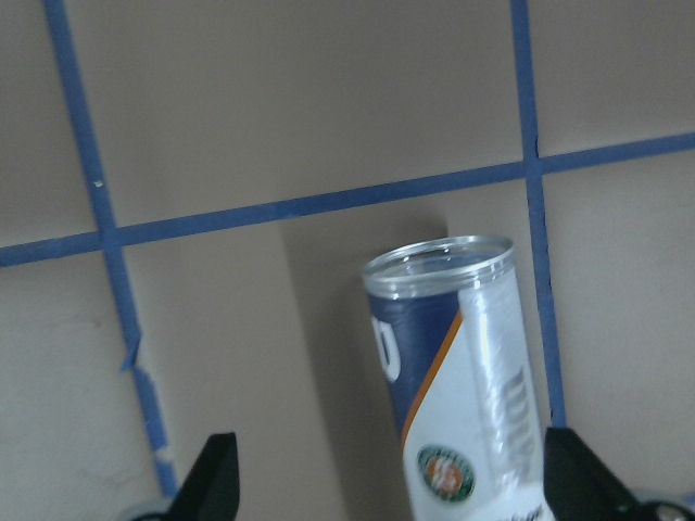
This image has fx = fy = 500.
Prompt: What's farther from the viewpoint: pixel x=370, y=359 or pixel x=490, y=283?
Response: pixel x=370, y=359

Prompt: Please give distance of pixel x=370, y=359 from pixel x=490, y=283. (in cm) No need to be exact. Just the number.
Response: 9

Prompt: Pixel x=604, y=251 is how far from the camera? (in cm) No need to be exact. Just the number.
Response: 30

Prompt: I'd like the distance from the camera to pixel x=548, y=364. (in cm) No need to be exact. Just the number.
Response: 31

